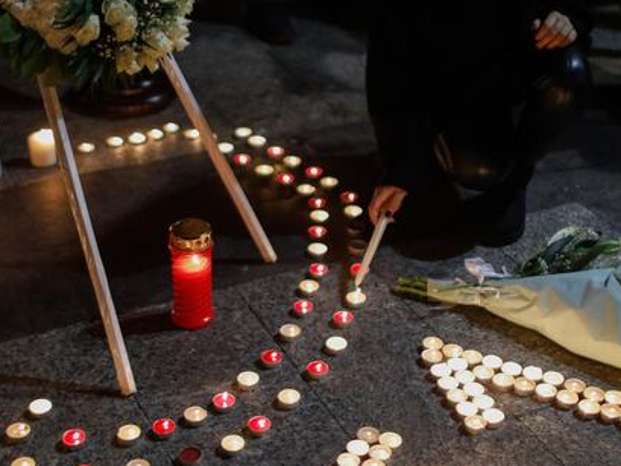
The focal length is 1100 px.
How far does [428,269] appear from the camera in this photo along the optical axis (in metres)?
3.22

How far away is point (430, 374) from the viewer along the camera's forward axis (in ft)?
9.19

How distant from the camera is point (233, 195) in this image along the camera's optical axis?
3.12 meters

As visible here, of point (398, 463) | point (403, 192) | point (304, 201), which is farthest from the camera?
point (304, 201)

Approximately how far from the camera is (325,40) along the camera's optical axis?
4717 mm

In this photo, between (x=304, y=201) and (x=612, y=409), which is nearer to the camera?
(x=612, y=409)

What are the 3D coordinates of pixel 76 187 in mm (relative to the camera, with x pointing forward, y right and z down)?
(2758, -580, -113)

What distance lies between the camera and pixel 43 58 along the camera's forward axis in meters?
2.67

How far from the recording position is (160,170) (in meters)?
3.69

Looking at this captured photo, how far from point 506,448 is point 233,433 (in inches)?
25.3

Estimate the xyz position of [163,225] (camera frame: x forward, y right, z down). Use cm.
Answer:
(340, -45, -2)

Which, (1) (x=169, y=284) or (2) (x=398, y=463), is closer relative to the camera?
(2) (x=398, y=463)

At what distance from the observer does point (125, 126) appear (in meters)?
3.95

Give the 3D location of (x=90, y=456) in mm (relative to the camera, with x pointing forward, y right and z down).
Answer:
(2534, -500, 507)

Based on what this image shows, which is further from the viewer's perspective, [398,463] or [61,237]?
[61,237]

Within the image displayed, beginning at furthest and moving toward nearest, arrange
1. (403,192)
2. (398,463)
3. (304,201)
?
(304,201) > (403,192) > (398,463)

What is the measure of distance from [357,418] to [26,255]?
115cm

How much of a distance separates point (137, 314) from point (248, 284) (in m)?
0.33

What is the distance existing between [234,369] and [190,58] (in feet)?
6.58

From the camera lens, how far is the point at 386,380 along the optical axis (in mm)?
2788

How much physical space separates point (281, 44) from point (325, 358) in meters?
2.12

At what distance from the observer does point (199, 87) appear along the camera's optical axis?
4.28m

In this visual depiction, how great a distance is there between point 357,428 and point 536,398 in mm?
467
